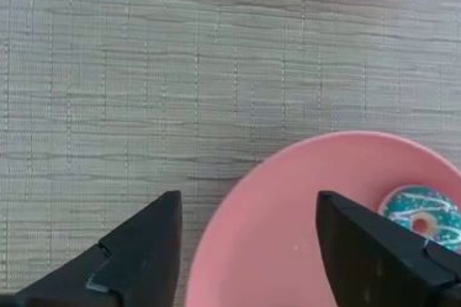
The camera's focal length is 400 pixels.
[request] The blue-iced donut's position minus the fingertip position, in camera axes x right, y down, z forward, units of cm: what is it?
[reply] (10.9, 2.2, 12.6)
